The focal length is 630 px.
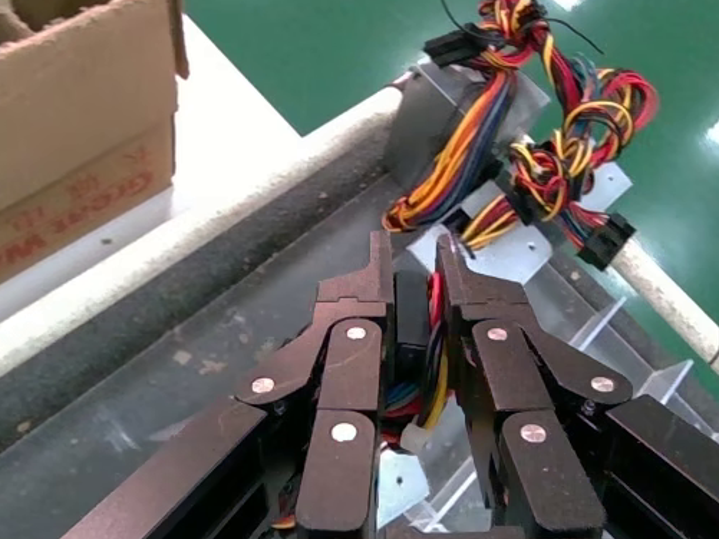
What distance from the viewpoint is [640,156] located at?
1.79 metres

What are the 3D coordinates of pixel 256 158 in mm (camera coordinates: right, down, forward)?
(-117, -127, 711)

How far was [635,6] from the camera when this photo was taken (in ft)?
6.70

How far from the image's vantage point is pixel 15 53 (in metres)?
0.38

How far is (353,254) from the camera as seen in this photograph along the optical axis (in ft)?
1.77

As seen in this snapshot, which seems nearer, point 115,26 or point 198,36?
point 115,26

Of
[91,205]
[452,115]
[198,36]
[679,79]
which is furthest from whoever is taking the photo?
[679,79]

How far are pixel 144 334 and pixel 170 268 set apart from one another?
0.06 meters

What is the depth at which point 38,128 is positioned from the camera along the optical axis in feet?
1.43

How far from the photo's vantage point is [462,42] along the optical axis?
16.27 inches

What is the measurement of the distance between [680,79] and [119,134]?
1965 millimetres

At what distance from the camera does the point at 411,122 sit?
0.49m

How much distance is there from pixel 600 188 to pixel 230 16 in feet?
4.79

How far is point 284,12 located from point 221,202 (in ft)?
4.65

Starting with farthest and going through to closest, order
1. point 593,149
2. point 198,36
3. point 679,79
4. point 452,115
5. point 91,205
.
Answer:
point 679,79, point 198,36, point 91,205, point 452,115, point 593,149

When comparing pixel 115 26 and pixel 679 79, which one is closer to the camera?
pixel 115 26

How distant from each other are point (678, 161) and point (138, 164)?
1696 millimetres

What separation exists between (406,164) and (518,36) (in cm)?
14.8

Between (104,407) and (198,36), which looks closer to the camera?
(104,407)

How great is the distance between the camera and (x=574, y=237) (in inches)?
15.54

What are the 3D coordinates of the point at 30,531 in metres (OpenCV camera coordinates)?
(-0.206, 0.164, 0.399)

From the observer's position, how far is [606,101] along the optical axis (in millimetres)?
384

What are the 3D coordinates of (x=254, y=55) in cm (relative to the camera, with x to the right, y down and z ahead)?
(-27.4, -56.2, 162.5)
